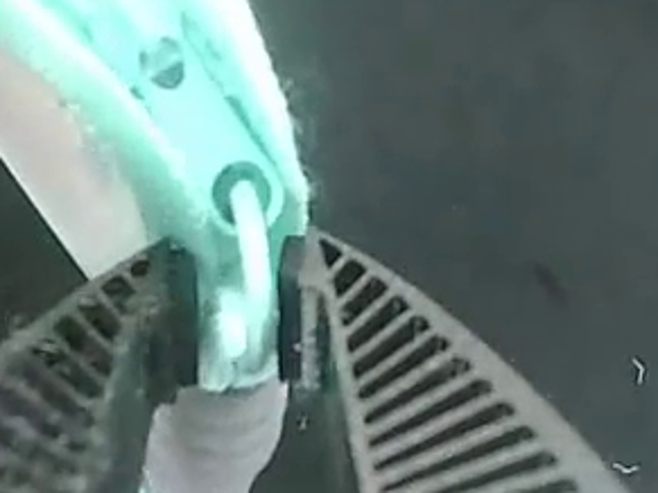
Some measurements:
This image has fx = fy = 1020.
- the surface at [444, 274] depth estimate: 0.361 m
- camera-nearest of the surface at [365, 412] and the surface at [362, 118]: The surface at [365, 412]
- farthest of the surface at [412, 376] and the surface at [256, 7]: The surface at [256, 7]
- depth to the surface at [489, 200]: 0.383 m
